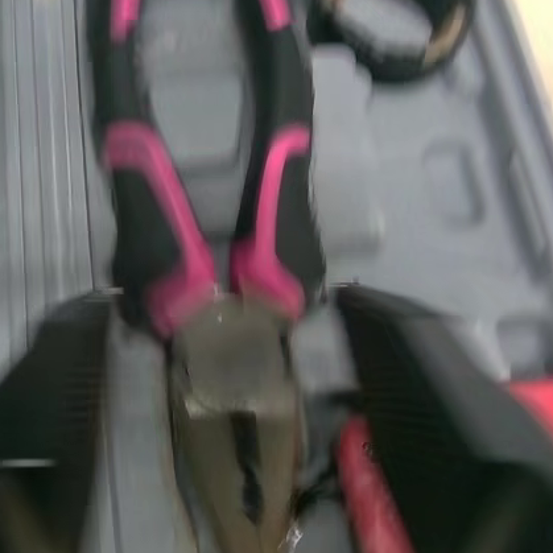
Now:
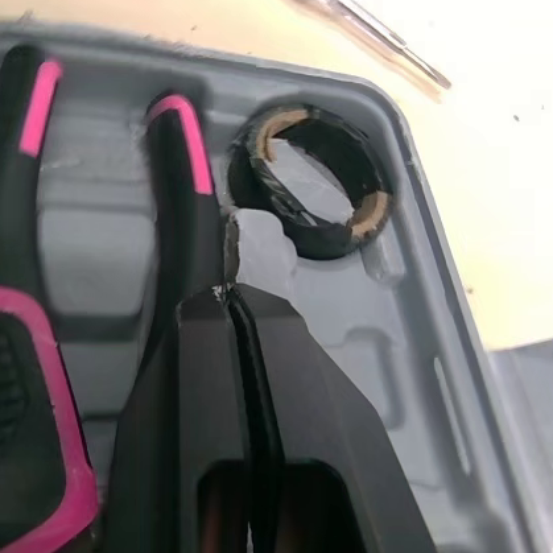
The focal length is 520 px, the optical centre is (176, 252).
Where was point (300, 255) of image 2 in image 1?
[377, 84]
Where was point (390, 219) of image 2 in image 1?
[468, 34]
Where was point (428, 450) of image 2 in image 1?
[506, 237]
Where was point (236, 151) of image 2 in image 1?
out of view
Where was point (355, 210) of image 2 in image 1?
[434, 30]
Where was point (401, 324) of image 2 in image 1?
[483, 132]
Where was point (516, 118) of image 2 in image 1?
out of view
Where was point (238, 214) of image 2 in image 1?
[309, 55]
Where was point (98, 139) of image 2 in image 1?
[188, 16]
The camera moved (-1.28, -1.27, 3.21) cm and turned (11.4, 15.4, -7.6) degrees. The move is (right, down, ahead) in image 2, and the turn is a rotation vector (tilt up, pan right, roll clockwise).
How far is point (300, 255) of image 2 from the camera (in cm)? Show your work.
Match in image 1: (377, 84)
Lens distortion: small
Without the rotation = (377, 84) rotated by (-11.4, -15.4, 7.6) degrees = (235, 216)
Shift in x = 235 - 300 = -65 px
Pixels from centre = 235 - 176 = 59 px
Depth = (focal length * move right - pixels from centre * move ahead) / shift = (520 * (-1.28) - 59 * 3.21) / (-65) = (-665.6 - 189.39) / (-65) = -854.99 / (-65) = 13.2 cm
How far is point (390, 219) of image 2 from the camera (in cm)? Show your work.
Match in image 1: (468, 34)
Lens distortion: small
Without the rotation = (468, 34) rotated by (-11.4, -15.4, 7.6) degrees = (311, 189)
Shift in x = 311 - 390 = -79 px
Pixels from centre = 311 - 176 = 135 px
Depth = (focal length * move right - pixels from centre * move ahead) / shift = (520 * (-1.28) - 135 * 3.21) / (-79) = (-665.6 - 433.35) / (-79) = -1098.95 / (-79) = 13.9 cm
